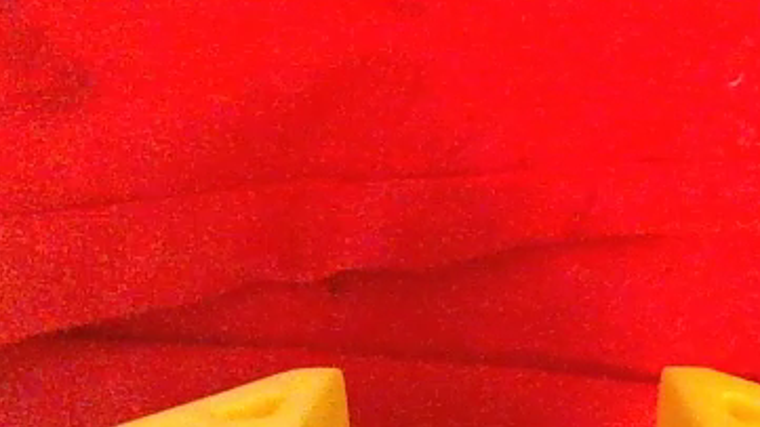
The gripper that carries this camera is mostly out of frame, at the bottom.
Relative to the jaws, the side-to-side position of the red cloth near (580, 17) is 1.2 centimetres to the right.
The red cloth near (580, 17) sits 13.1 centimetres from the camera.
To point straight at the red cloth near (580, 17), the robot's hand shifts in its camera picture up.
